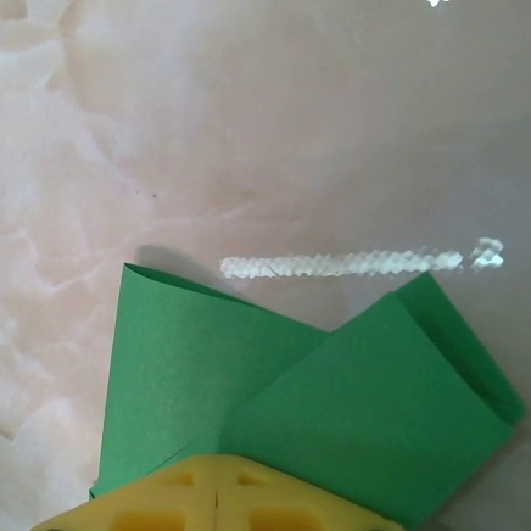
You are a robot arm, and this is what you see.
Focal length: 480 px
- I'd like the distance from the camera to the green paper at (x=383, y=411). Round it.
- Approximately 7 cm.
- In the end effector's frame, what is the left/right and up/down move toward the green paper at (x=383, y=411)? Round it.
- Right: 2 cm, then up: 3 cm.
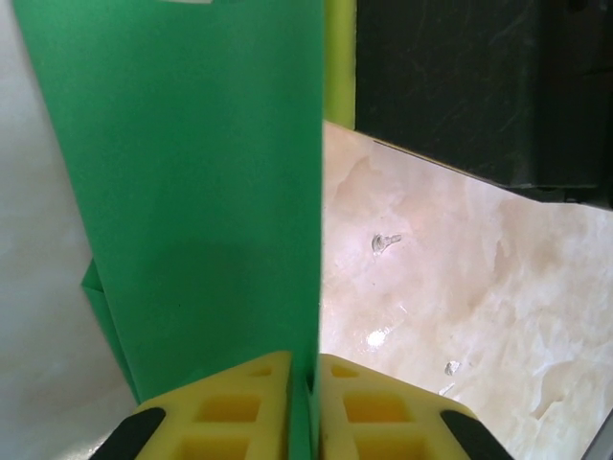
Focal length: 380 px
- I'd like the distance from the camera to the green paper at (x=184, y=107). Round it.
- Approximately 9 cm.
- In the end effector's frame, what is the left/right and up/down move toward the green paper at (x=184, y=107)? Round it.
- Left: 3 cm, then up: 6 cm.
